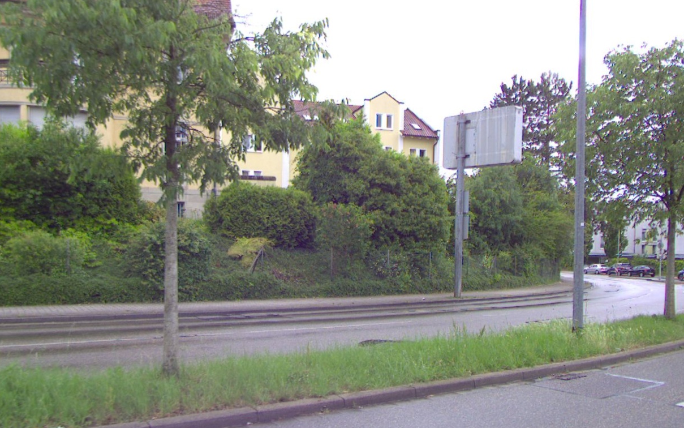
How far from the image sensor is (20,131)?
1742 centimetres

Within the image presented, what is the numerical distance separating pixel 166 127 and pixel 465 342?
16.3 feet

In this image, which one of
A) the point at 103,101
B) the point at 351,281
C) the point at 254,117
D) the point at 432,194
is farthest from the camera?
the point at 432,194

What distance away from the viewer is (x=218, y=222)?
20538 millimetres

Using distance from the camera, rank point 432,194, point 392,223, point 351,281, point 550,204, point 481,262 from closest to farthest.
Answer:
point 351,281, point 392,223, point 432,194, point 481,262, point 550,204

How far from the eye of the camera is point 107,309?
503 inches

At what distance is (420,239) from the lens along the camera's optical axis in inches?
936

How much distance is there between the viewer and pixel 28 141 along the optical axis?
1583 cm

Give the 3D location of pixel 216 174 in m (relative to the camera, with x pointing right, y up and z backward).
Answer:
(-1.30, 0.39, -5.72)

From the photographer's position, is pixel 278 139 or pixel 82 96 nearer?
pixel 82 96

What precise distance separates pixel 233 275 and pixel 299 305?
2446 millimetres

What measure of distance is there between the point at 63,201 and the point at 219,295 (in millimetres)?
5513

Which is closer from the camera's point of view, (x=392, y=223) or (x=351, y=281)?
(x=351, y=281)

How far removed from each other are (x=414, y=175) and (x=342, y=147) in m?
3.62

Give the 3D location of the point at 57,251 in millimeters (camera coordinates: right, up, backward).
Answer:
(-7666, -953, -14490)

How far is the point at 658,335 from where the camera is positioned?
1076cm

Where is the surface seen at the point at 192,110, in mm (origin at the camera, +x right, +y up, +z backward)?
(-1349, 896, -4995)

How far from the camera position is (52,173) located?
1601cm

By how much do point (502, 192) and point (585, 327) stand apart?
909 inches

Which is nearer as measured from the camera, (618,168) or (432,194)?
(618,168)

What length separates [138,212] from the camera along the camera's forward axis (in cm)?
1840

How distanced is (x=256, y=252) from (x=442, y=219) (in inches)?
348

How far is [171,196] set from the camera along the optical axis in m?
5.67
